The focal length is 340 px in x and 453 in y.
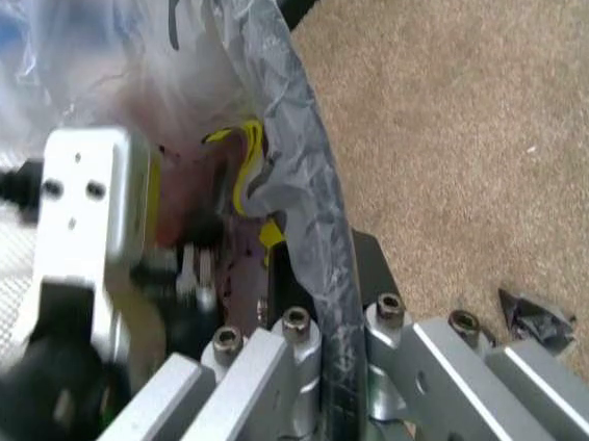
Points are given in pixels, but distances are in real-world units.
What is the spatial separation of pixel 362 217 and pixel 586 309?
0.217 m

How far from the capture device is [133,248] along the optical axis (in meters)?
0.135

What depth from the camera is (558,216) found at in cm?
33.8

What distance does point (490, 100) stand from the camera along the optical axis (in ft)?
1.241

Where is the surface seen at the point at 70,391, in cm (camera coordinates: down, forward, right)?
(4.2, 10.6, -7.4)

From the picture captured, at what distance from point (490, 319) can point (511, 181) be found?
0.358ft

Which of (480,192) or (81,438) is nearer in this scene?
(81,438)

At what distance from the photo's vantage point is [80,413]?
0.350 feet

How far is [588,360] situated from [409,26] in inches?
12.60

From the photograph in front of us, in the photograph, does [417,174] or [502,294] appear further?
[417,174]

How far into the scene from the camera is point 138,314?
0.441 feet

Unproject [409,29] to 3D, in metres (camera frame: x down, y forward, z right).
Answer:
(-0.176, 0.424, 0.141)

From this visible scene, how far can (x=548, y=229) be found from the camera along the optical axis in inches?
13.37

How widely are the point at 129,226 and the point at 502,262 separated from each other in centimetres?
35.3

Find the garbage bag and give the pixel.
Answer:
[297,198]

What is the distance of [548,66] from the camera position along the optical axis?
0.362m

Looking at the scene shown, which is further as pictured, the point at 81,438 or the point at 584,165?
the point at 584,165

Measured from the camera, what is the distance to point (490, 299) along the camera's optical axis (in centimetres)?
34.9
